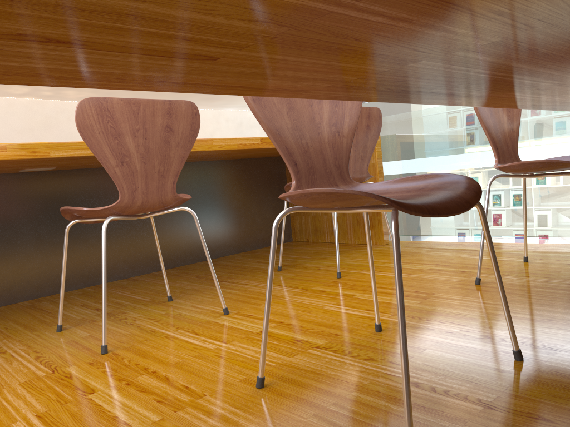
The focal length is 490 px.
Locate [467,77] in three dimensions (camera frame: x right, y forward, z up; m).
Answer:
(0.29, 0.78, 0.21)

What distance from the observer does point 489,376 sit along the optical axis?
3.19ft

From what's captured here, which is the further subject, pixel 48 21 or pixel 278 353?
pixel 278 353

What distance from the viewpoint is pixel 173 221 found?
2638 mm

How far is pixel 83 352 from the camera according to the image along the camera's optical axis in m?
1.36

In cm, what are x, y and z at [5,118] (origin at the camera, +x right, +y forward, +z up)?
(-544, 961, 185)

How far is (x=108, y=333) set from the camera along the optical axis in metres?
1.53

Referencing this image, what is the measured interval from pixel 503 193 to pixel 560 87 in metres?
1.45

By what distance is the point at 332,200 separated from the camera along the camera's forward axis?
34.0 inches

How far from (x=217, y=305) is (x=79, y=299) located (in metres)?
0.71

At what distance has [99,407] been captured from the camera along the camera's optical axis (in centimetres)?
100

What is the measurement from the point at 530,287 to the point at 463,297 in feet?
0.77

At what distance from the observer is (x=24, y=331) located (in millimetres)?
1644

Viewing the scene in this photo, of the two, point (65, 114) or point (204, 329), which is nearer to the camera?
point (204, 329)

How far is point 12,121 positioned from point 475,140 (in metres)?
9.72

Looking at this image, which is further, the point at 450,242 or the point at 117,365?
the point at 450,242

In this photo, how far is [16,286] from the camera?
2.12 m

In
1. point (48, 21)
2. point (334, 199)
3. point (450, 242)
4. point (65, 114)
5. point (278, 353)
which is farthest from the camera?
point (65, 114)

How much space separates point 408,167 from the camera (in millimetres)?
2686

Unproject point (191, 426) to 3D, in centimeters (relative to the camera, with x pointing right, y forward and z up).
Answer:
(-17, 89, -38)

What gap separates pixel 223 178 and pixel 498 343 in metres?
1.99

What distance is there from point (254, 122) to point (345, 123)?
12933mm

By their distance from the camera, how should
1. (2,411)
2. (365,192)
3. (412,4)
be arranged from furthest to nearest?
(2,411), (365,192), (412,4)
